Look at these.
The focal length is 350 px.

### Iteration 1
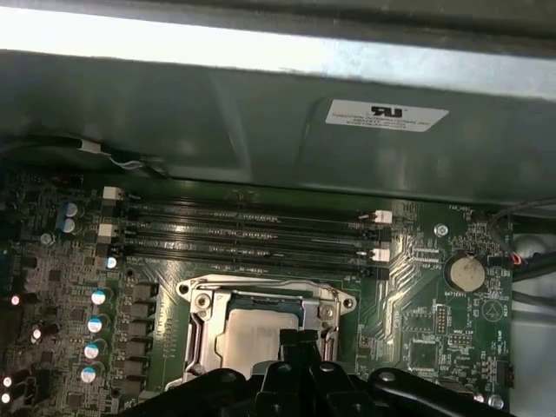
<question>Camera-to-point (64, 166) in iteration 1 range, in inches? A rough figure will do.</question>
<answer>Around 8 inches</answer>

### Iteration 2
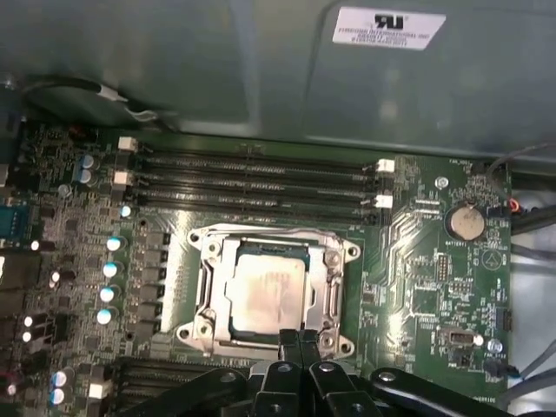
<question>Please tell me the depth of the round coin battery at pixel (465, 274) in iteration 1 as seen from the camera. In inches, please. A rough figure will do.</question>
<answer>Around 8 inches</answer>
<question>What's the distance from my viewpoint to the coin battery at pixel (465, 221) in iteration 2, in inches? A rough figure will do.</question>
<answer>Around 8 inches</answer>
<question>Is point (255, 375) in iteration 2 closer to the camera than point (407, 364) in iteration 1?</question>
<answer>Yes</answer>
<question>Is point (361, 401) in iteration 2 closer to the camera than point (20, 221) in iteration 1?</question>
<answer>Yes</answer>
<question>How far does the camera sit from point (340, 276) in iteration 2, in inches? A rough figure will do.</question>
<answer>Around 8 inches</answer>
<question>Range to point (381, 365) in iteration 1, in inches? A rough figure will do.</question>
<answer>Around 8 inches</answer>
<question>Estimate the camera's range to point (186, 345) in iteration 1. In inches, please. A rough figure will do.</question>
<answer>Around 8 inches</answer>
